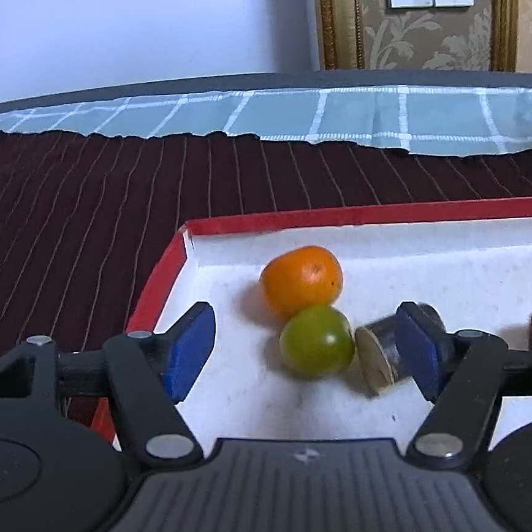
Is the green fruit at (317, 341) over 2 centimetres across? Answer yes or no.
yes
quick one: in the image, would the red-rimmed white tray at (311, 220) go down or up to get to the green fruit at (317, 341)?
down
